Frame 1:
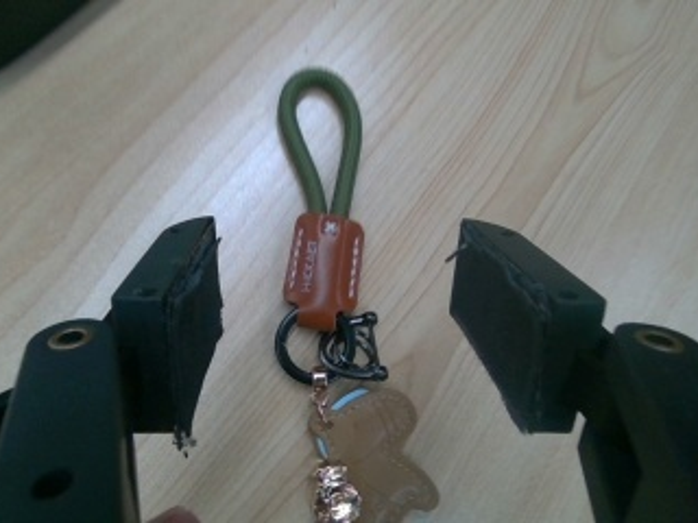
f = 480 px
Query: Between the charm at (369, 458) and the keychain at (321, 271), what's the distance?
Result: 6.5 cm
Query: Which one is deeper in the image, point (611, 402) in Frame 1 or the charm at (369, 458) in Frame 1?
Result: the charm at (369, 458) in Frame 1
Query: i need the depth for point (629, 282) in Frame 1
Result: 19.8 cm
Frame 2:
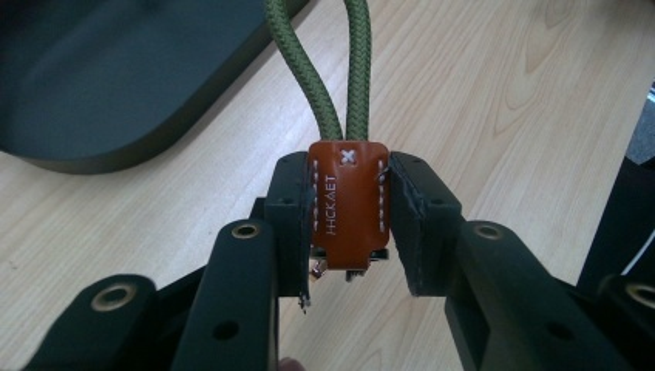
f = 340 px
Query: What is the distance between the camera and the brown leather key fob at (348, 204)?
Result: 9.3 cm
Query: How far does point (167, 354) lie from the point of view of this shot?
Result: 6.2 cm
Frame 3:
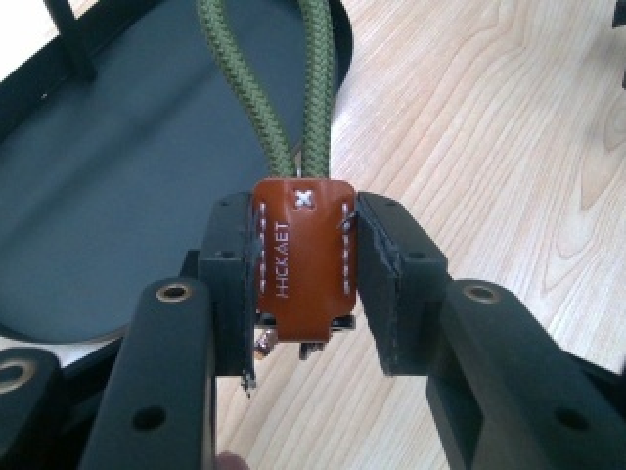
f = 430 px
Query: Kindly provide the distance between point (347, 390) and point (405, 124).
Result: 18.3 cm
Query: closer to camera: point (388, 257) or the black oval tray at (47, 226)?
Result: point (388, 257)
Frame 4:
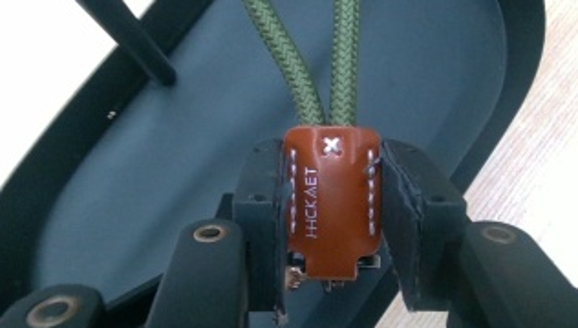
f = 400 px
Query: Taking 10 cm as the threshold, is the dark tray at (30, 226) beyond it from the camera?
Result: yes
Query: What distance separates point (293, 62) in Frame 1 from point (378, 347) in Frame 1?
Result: 12.0 cm
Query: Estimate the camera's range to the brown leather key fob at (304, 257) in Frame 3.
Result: 9.3 cm
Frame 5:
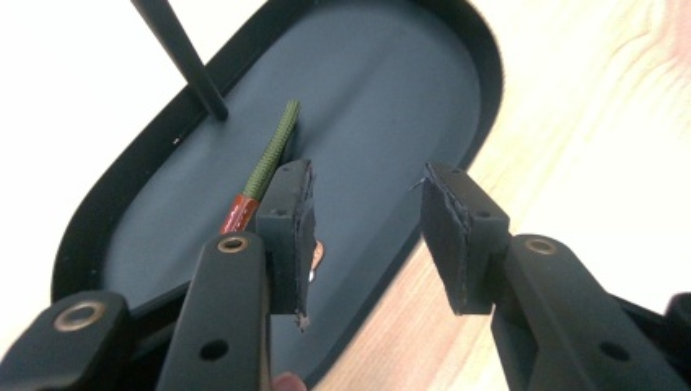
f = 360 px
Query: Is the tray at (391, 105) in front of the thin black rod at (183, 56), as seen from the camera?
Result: no
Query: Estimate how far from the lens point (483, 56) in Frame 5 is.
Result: 23.7 cm
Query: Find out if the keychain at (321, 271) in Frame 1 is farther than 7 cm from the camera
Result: yes
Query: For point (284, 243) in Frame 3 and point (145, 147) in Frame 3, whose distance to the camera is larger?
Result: point (145, 147) in Frame 3
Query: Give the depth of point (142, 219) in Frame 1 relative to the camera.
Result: 16.6 cm
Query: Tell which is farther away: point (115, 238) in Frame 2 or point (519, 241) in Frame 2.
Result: point (115, 238) in Frame 2
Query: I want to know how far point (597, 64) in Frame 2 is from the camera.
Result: 29.4 cm
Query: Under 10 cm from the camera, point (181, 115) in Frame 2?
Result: no
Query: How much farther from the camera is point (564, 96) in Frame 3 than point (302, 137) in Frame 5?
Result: 11.5 cm
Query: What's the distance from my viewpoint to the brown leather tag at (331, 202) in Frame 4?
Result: 9.4 cm
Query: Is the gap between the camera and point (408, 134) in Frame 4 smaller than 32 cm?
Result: yes
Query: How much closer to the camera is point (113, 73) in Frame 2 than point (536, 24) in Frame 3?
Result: 12.3 cm
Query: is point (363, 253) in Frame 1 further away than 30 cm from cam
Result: no
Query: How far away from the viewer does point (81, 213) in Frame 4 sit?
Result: 19.0 cm
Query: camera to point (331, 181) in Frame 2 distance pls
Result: 9.3 cm
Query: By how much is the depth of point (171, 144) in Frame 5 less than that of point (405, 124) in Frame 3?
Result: 9.0 cm
